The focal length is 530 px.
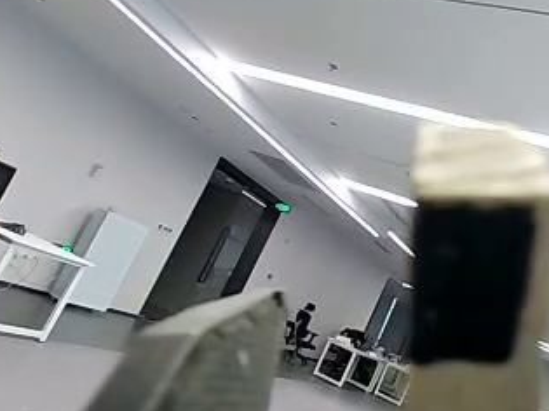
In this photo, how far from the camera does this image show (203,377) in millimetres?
66

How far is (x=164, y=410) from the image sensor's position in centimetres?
5.9

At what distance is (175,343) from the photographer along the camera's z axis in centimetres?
6.7

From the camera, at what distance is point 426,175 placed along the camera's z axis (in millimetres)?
74

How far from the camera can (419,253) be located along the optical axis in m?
0.067

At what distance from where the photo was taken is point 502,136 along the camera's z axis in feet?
0.270
